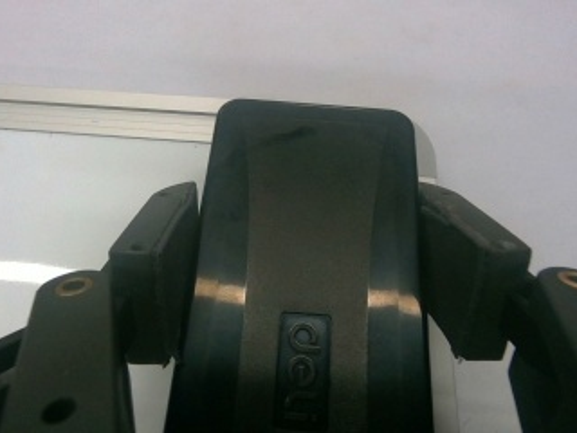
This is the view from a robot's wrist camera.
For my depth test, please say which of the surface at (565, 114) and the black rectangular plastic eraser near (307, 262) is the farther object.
The surface at (565, 114)
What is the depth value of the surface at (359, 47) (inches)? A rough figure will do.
6 in
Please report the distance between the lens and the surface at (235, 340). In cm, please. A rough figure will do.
8 cm
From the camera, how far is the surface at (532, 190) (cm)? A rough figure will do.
14 cm
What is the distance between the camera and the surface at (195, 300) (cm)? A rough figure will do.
8 cm
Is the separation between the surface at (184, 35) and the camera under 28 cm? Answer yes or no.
Yes
